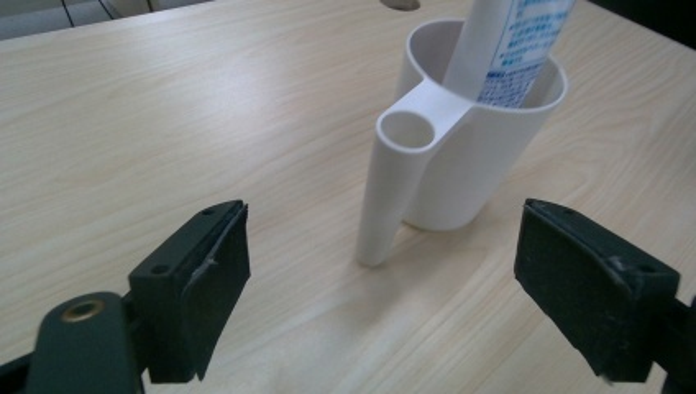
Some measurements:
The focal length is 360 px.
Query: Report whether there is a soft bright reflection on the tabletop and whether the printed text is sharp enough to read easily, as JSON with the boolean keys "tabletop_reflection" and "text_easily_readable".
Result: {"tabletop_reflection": true, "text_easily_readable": false}
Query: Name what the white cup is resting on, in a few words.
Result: a light wood-grain tabletop
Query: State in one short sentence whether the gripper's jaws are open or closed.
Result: The gripper's jaws are open.
Query: How much distance separates the camera from the surface at [440, 69], in cm?
Result: Roughly 19.5 cm.
